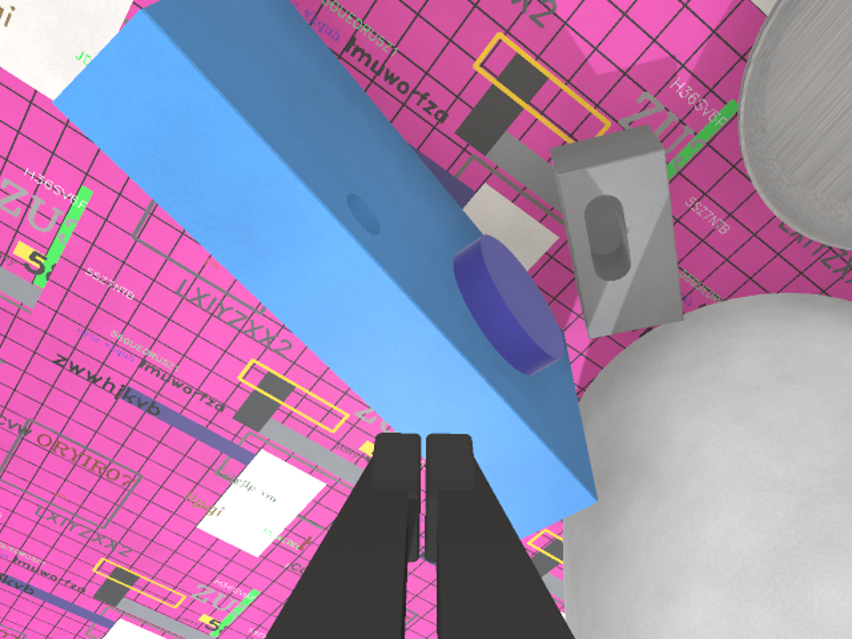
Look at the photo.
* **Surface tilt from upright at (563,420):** 0 deg
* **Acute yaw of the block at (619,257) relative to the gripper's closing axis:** 74 deg
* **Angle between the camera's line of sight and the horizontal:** 58 deg
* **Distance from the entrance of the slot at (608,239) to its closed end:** 2.0 centimeters
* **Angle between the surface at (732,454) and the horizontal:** 86 deg
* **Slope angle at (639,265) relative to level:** 0 deg
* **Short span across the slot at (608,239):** 1.3 centimeters
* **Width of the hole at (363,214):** 1.3 centimeters
